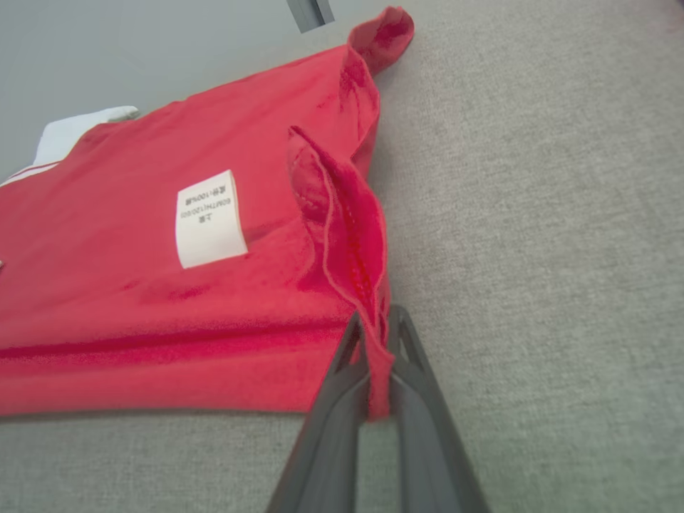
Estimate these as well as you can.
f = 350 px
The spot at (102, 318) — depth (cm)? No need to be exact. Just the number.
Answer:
16
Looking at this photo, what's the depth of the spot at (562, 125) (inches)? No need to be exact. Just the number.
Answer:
5
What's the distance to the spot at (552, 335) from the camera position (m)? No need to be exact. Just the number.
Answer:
0.10
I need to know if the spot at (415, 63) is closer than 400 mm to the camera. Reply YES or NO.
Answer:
YES
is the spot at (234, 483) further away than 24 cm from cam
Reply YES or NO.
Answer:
NO
